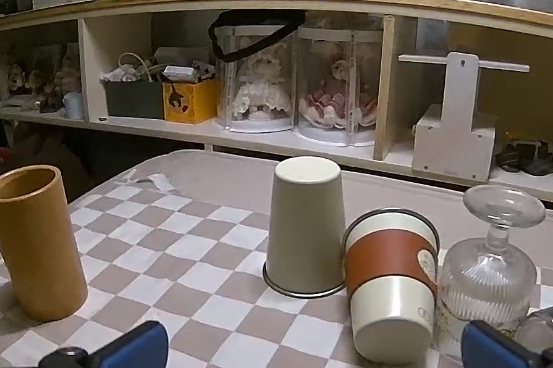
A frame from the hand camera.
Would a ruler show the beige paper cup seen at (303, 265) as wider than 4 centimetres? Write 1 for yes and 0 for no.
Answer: 1
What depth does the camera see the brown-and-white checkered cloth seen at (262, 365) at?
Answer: 32.9 centimetres
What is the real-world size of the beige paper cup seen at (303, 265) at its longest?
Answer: 12.6 centimetres
